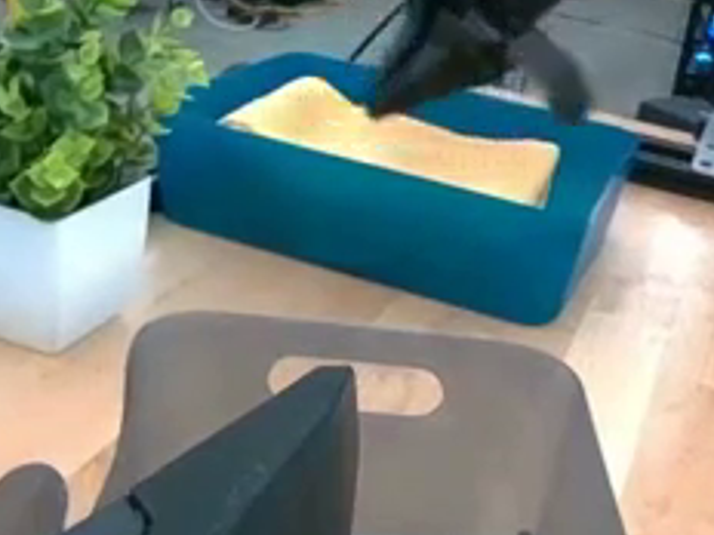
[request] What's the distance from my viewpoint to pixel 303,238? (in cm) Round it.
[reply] ~55 cm.
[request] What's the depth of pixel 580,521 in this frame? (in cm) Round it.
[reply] ~30 cm.
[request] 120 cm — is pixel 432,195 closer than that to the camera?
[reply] Yes.
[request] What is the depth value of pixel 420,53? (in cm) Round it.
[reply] ~56 cm.
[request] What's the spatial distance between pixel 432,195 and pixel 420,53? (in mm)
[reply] ~100 mm.
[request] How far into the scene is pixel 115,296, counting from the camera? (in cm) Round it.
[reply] ~47 cm.
